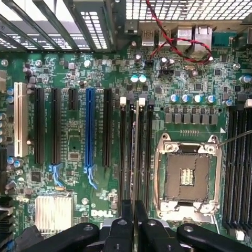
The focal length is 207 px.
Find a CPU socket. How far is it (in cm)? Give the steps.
Position in the image: (187, 176)
Opposite edges: (153, 176), (220, 179)
Apparent size = √((220 − 153)² + (179 − 176)²) = 67 px
Actual size ≈ 7.9 cm
Depth = focal length × actual size ÷ apparent size = 207 × 7.9 ÷ 67 = 24.4 cm
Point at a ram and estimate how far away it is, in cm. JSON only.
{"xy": [135, 157], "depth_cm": 24.5}
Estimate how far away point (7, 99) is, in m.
0.24
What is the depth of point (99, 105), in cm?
24.6
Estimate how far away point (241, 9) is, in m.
0.18
